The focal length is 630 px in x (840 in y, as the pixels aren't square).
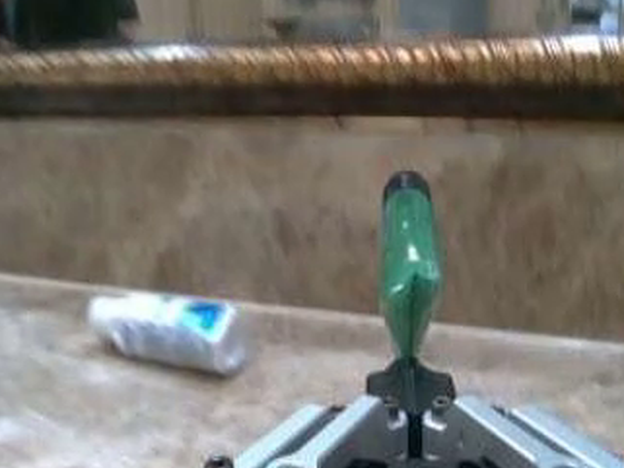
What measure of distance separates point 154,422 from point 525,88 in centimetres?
31.9

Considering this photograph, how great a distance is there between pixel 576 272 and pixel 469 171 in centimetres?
10.1

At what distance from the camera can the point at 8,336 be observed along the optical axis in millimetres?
594

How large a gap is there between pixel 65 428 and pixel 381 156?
276 millimetres

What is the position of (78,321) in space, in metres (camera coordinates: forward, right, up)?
(0.604, -0.209, -0.059)

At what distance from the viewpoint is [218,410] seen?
461 mm

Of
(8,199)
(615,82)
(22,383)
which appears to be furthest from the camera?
(8,199)

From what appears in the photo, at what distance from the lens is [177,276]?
62.0 centimetres

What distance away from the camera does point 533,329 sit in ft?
1.62

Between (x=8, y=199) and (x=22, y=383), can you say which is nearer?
(x=22, y=383)

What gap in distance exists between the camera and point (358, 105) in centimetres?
50.9

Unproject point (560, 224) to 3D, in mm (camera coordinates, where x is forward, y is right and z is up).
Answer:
(469, 191, 5)

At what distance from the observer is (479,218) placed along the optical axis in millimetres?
493

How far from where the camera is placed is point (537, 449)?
144 mm

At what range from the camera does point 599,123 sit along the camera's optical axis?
0.44m

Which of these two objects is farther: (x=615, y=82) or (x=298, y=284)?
(x=298, y=284)

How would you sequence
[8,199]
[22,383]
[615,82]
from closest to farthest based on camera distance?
1. [615,82]
2. [22,383]
3. [8,199]

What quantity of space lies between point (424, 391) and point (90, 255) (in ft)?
1.73

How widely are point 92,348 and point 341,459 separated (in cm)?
44.9

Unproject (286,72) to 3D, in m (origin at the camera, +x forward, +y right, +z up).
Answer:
(0.517, -0.019, 0.099)

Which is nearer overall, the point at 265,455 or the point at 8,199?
the point at 265,455

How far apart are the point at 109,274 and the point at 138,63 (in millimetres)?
173

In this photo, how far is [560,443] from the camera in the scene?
0.15 m
